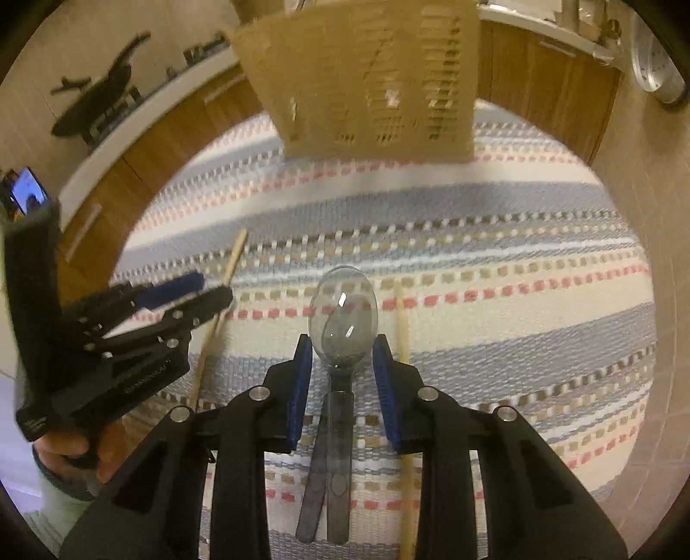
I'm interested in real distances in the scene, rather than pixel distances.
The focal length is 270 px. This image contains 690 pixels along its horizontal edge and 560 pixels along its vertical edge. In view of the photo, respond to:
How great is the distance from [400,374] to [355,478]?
8.7 cm

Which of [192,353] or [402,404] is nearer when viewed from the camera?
[402,404]

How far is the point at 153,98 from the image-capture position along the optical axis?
34.7 centimetres

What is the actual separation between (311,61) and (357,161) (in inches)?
4.08

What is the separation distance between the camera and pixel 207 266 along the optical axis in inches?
8.47

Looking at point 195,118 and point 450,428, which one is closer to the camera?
point 450,428

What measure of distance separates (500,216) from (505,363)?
0.11 meters

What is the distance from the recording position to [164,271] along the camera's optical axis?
0.23 m

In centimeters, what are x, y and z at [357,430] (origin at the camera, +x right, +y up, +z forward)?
(0.7, -8.5, 13.6)

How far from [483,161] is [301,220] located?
169 mm

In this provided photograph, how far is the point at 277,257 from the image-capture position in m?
0.20

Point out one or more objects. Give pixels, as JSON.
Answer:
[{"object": "clear plastic spoon", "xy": [344, 310]}]

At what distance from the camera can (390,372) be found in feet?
0.30

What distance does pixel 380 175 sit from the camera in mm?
212

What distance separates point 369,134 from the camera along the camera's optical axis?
19.8cm

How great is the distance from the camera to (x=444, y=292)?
160 millimetres

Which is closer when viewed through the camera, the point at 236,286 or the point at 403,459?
the point at 403,459

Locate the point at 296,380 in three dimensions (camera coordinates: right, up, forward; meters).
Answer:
(-0.017, -0.035, 0.090)
